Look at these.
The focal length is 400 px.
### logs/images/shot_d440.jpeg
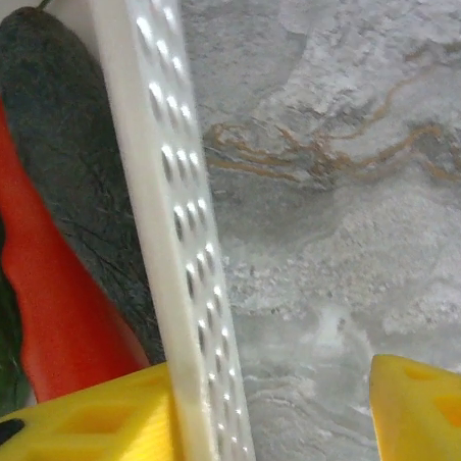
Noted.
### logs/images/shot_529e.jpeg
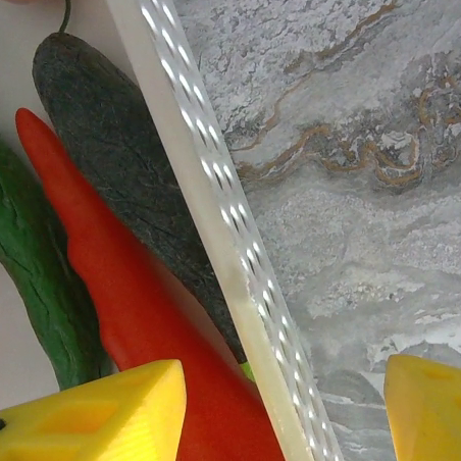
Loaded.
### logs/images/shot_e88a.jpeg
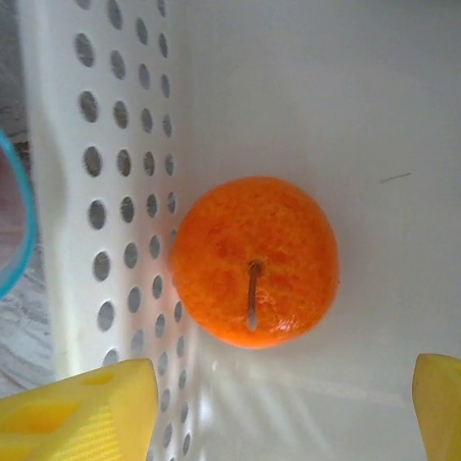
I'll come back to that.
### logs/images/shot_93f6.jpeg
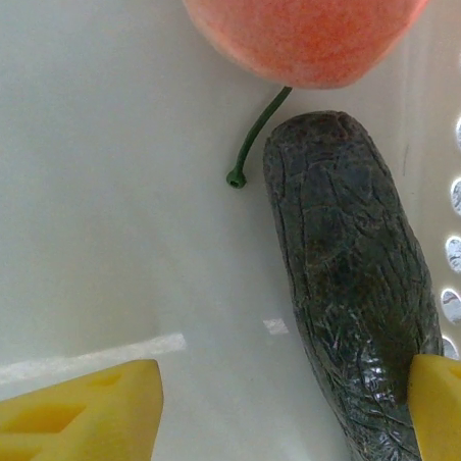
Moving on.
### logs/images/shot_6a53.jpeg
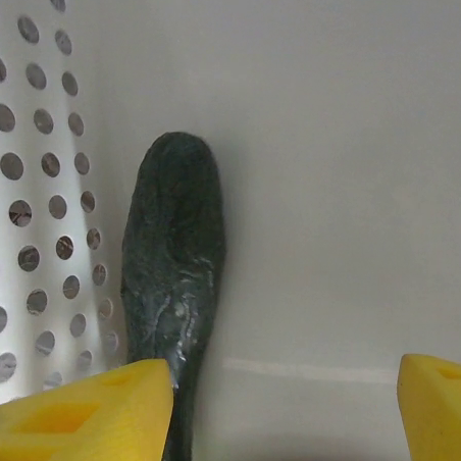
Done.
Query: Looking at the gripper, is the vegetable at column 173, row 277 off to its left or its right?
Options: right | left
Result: left
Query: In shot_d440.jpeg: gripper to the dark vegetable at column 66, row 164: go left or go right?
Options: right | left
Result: left
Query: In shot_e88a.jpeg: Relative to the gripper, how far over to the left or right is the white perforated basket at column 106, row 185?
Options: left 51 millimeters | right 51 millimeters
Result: left 51 millimeters
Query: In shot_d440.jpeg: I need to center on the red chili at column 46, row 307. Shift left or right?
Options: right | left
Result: left
